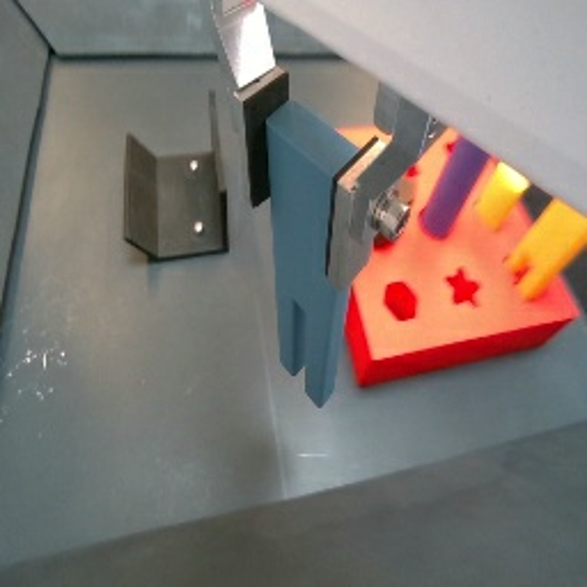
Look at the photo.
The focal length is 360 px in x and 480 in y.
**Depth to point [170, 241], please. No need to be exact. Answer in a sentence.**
The depth at point [170, 241] is 40cm.

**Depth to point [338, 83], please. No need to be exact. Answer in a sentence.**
The depth at point [338, 83] is 56cm.

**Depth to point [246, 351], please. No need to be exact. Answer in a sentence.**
The depth at point [246, 351] is 36cm.

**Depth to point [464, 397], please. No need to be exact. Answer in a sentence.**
The depth at point [464, 397] is 37cm.

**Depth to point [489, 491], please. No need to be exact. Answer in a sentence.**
The depth at point [489, 491] is 29cm.

